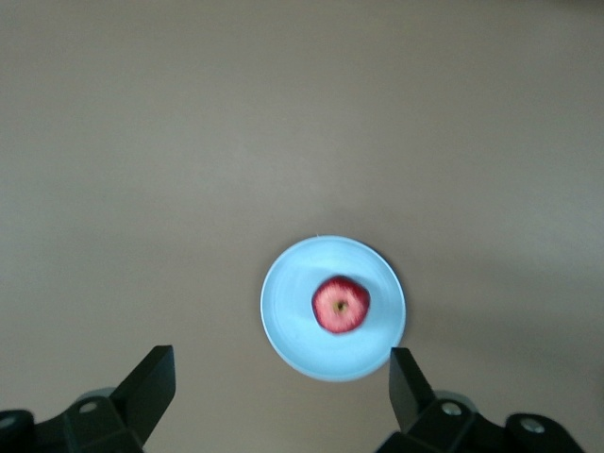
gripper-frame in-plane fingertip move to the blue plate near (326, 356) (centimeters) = right by 4.0, down by 14.8
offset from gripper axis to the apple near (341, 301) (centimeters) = right by 5.4, down by 4.8
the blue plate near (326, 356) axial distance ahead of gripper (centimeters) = 34.5
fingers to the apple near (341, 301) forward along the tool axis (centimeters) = 27.6
